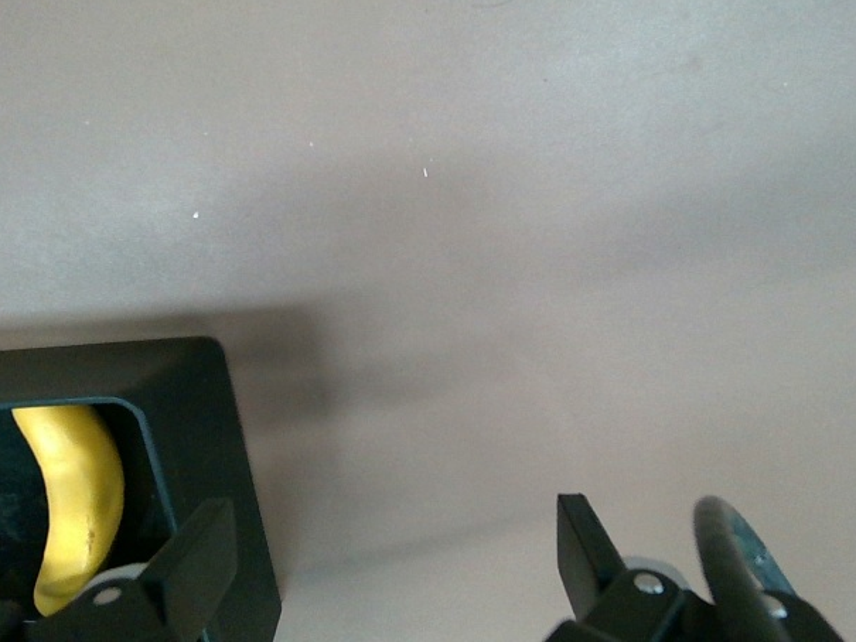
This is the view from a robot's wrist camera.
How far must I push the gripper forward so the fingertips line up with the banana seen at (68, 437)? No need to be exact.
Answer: 6in.
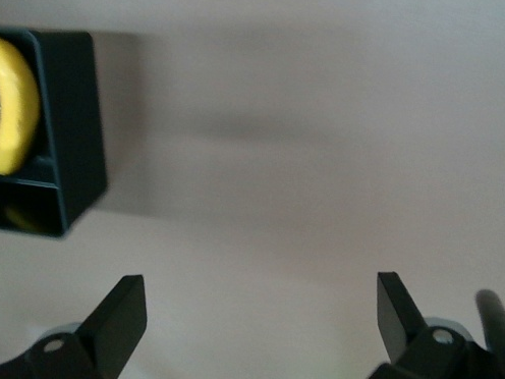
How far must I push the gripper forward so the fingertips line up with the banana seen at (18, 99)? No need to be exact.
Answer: 12in.
